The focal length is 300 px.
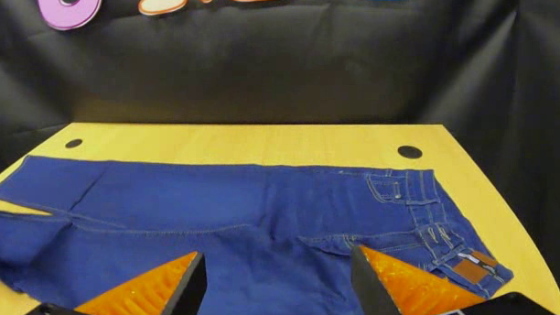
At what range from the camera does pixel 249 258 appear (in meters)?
0.361

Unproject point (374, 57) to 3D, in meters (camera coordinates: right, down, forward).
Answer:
(0.256, -0.299, 0.718)

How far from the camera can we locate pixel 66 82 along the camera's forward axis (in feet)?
2.456

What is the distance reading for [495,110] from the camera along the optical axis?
78.4 cm

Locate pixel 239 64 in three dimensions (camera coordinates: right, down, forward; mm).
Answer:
(-108, -276, 737)

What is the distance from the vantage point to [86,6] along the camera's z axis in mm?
604

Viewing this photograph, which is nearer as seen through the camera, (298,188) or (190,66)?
(298,188)

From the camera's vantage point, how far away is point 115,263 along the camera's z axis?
1.102 feet

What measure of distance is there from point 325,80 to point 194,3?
423 millimetres

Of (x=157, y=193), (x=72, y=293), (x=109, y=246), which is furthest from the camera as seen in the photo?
(x=157, y=193)

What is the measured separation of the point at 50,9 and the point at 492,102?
4.786 feet

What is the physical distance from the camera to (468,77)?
74.9 centimetres

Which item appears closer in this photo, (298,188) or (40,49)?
(298,188)

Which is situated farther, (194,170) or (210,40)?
(210,40)

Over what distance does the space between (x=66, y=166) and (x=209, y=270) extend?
483 millimetres

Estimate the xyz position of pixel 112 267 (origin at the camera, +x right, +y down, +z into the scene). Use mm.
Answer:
(-225, 177, 328)

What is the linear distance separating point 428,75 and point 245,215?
2.210 feet

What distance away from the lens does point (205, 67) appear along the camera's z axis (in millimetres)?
742

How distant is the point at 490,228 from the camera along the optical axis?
0.390 m

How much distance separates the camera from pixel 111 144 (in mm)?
690

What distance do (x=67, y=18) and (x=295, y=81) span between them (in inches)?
28.82

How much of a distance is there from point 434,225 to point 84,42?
1005 millimetres

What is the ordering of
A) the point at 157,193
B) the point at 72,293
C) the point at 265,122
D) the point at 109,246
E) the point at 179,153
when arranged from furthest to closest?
the point at 265,122 > the point at 179,153 > the point at 157,193 > the point at 109,246 > the point at 72,293
